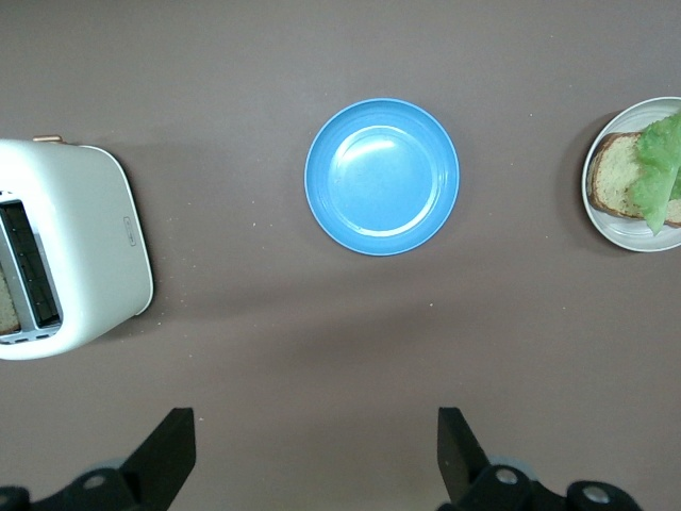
If you had to nudge the toaster out of the gripper's reach, which direction, left or right, in the camera frame would you nudge it? Answer: left
If we cropped this photo down to only its left half, would the toaster still be in it? Answer: yes
